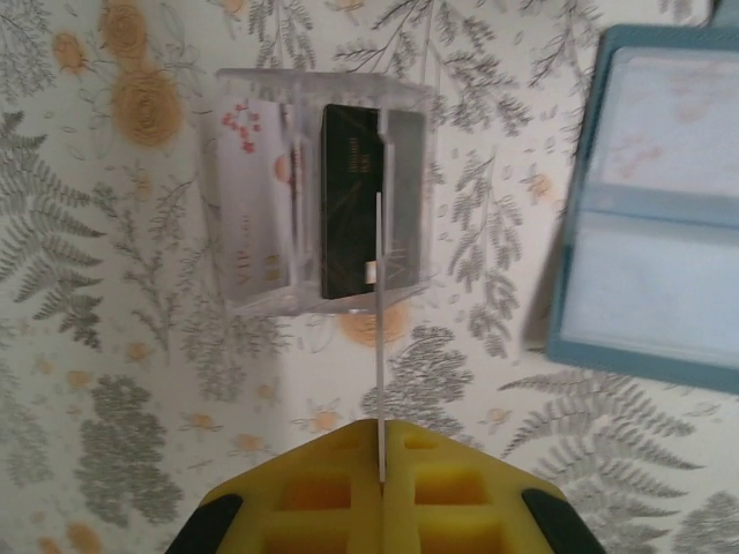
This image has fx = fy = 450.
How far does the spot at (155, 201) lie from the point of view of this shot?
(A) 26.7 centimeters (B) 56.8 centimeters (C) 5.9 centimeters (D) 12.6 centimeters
(A) 26.7 centimeters

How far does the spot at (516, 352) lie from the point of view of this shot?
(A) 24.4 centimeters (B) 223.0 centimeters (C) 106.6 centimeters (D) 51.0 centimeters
(A) 24.4 centimeters

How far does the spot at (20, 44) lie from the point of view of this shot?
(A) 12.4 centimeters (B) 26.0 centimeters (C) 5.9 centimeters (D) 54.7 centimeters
(B) 26.0 centimeters

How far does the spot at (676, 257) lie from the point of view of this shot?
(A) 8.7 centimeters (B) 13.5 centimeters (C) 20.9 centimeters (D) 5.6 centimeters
(C) 20.9 centimeters

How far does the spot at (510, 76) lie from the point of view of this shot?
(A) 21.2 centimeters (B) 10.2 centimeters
(A) 21.2 centimeters

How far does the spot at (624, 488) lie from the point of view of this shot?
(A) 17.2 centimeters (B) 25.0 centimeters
(B) 25.0 centimeters

